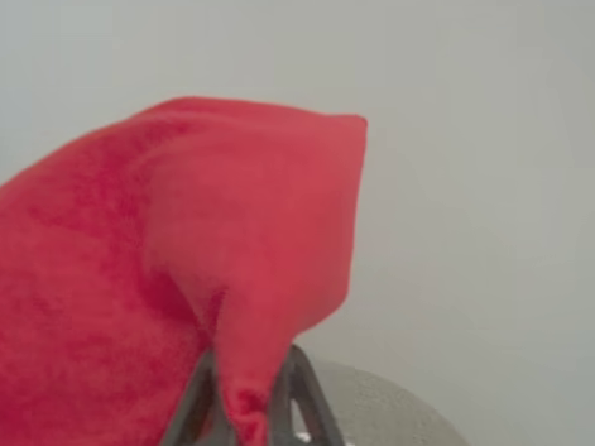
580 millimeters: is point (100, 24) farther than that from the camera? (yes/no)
no
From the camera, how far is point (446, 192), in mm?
434
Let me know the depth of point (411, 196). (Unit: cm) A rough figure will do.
43
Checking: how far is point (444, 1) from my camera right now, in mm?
382
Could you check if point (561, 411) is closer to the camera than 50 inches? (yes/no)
yes
